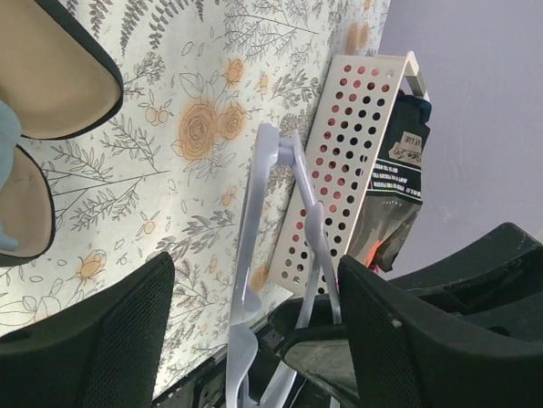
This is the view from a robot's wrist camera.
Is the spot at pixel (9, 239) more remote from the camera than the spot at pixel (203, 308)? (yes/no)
no

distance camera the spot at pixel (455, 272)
174 millimetres

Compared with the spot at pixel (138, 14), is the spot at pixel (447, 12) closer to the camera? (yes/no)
no

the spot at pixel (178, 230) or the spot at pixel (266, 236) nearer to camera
the spot at pixel (178, 230)

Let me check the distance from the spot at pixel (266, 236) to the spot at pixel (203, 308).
110 millimetres

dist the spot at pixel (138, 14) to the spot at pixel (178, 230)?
149 millimetres

